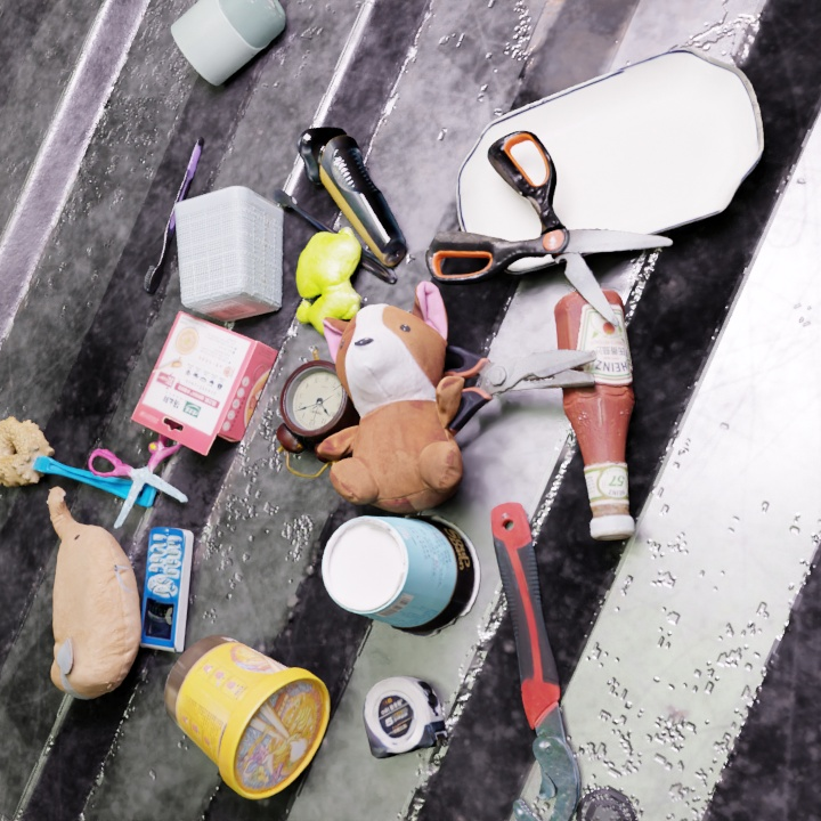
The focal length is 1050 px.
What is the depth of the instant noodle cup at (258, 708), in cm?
94.8
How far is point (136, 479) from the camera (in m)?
1.101
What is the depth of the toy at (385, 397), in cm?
90.5
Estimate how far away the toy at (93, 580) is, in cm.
108.5
